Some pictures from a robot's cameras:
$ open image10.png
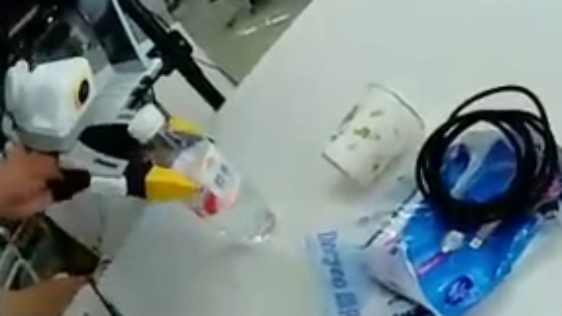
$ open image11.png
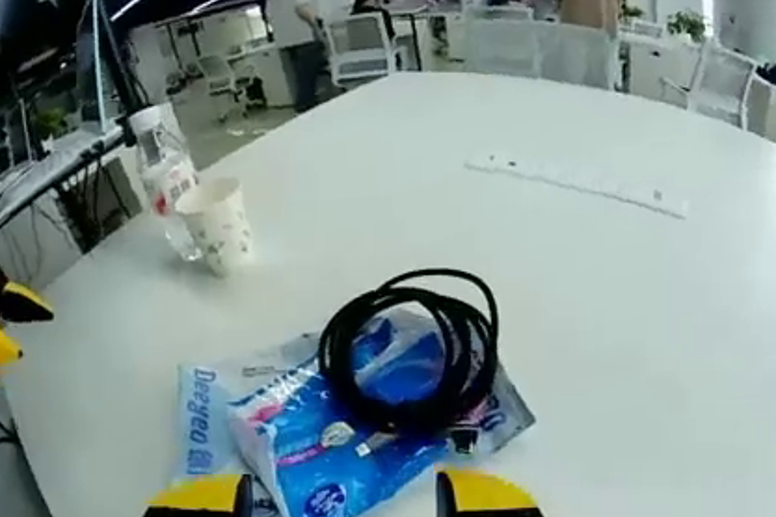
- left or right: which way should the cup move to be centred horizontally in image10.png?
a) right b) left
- b)
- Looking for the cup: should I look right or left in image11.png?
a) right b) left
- b)
